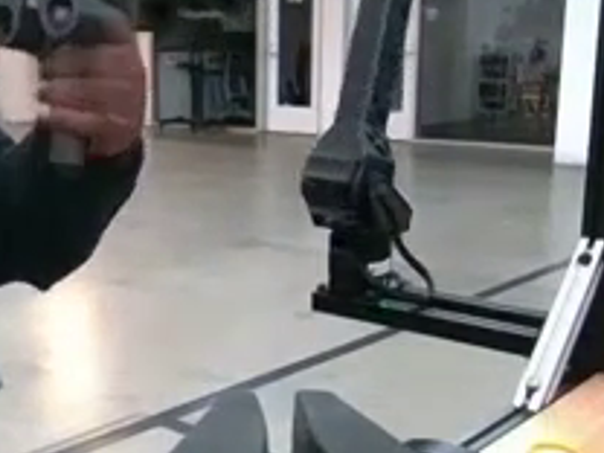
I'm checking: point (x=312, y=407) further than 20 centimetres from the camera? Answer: nope
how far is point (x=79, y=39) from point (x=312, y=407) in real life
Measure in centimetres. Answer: 42.9 centimetres
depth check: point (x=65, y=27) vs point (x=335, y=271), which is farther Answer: point (x=335, y=271)
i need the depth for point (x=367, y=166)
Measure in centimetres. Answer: 89.9 centimetres
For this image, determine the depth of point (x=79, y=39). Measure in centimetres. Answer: 49.1 centimetres
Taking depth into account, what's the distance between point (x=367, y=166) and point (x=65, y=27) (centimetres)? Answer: 45.8 centimetres
